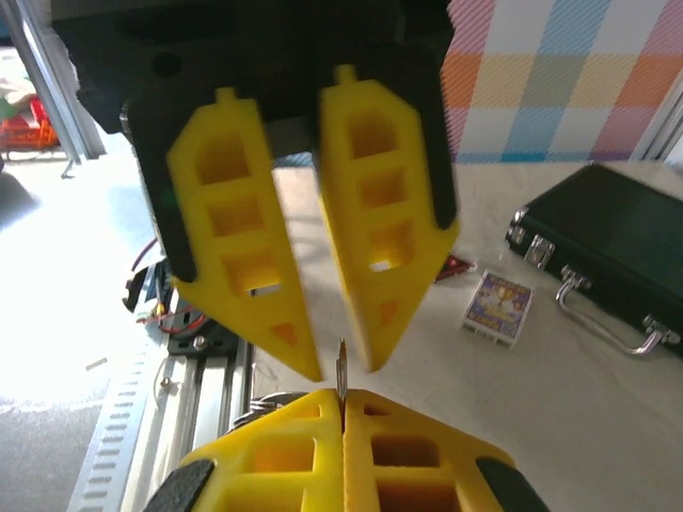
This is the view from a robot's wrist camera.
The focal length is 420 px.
Prompt: At what distance from the camera does the hard black case at x=598, y=240 appear?
1) 0.238 m
2) 0.059 m
3) 0.119 m
4) 0.478 m
Response: 4

Prompt: From this vantage point, how far off is the spot at pixel x=413, y=364?
1) 0.201 m
2) 0.918 m
3) 0.429 m
4) 0.094 m
Response: 3

Prompt: Could you estimate how far the spot at pixel x=511, y=152 is from the camera?
1) 1.288 m
2) 0.775 m
3) 3.559 m
4) 2.141 m
Response: 2

Prompt: How far is the printed card box at x=498, y=304 from me, looking through this camera?
1) 0.466 m
2) 0.256 m
Response: 1

Prompt: For this image, determine the depth of the key at x=456, y=267.
1) 0.897 m
2) 0.525 m
3) 0.308 m
Response: 2

Prompt: Which of the spot at pixel x=666, y=158 and the spot at pixel x=202, y=474 is the camera farther from?
1) the spot at pixel x=202, y=474
2) the spot at pixel x=666, y=158
Response: 2

